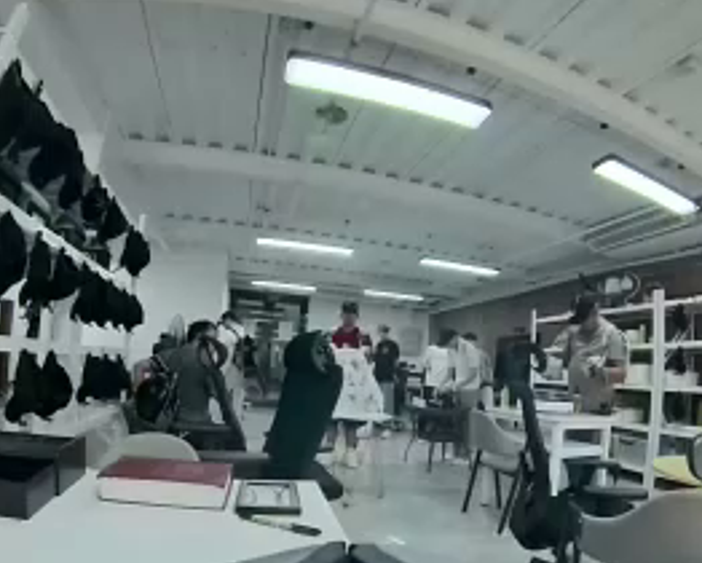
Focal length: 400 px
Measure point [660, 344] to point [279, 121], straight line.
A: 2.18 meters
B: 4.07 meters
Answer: B
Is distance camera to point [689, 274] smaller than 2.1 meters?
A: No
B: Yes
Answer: A
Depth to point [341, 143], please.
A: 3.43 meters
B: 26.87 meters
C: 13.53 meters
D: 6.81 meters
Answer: A
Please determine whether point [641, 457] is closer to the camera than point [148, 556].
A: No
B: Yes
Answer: A
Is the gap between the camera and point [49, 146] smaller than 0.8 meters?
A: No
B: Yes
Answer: A
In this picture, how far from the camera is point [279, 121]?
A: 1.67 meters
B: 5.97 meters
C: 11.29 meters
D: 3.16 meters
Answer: D
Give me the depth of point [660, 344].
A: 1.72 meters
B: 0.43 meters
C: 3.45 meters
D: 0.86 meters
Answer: C
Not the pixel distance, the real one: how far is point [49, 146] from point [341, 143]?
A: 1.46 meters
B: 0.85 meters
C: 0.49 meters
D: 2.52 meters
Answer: D
